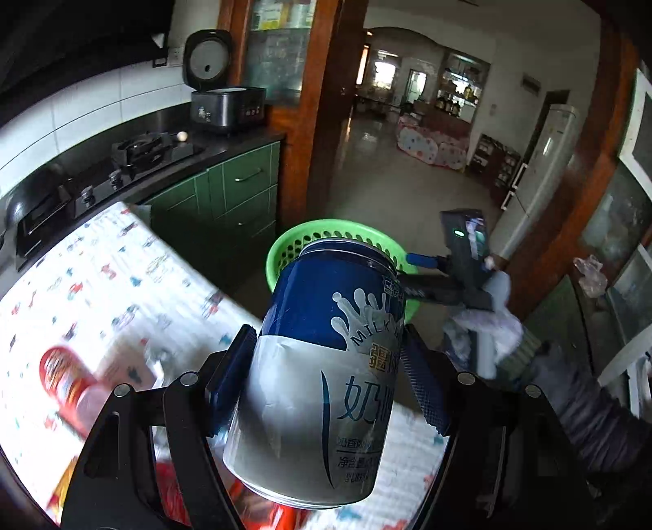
Prompt: From the camera, how far is pixel (467, 91)?
Response: The camera is 10.7ft from pixel (467, 91).

Prompt: From the camera, how far is pixel (429, 169)?
Response: The camera is 10.7ft from pixel (429, 169).

Prompt: From the camera, how far is pixel (362, 182)?
Response: The camera is 8.1ft from pixel (362, 182).

Prompt: From the camera, how far is pixel (362, 172)?
Response: The camera is 8.8ft from pixel (362, 172).

Prompt: From the camera, how far is pixel (425, 208)?
Response: The camera is 7.6ft from pixel (425, 208).

Prompt: From the camera, how far is pixel (125, 321)?
Response: The camera is 0.9ft from pixel (125, 321).

